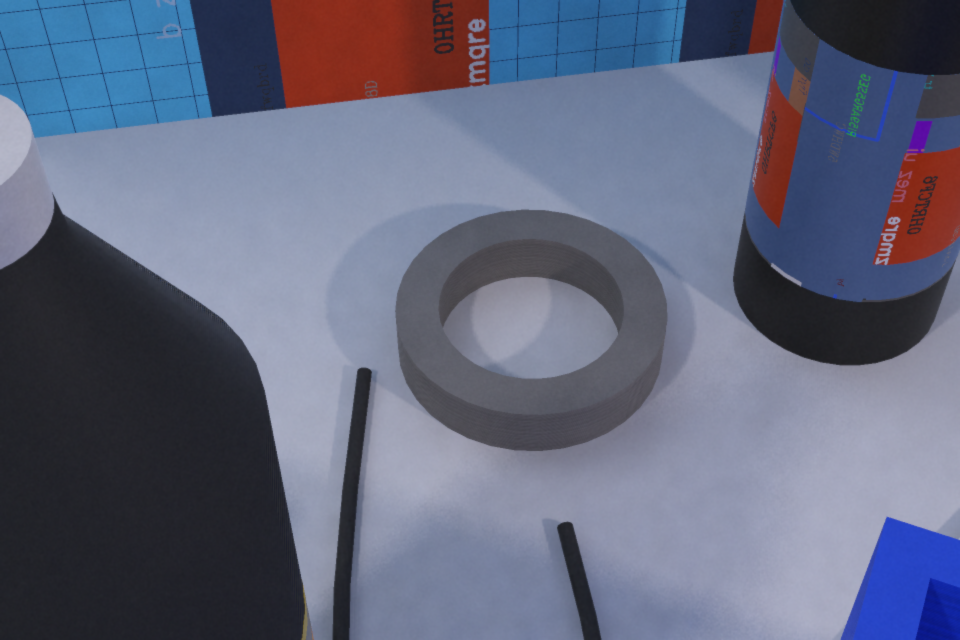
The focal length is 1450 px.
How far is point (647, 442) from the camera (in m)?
0.577
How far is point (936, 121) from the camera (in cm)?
50.0
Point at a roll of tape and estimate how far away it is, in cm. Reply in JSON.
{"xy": [528, 401], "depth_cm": 56.0}
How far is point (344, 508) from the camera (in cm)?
55.1
